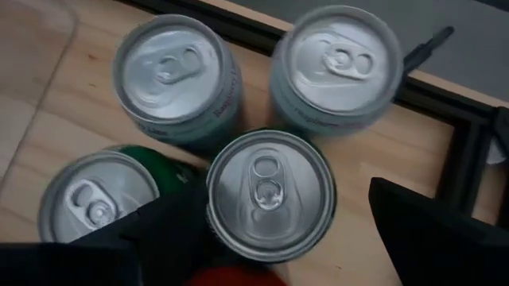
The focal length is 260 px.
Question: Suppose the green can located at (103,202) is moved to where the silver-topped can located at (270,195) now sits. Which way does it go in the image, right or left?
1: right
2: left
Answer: 1

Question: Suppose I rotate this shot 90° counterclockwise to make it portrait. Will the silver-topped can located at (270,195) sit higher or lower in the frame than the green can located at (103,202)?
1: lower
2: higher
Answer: 2

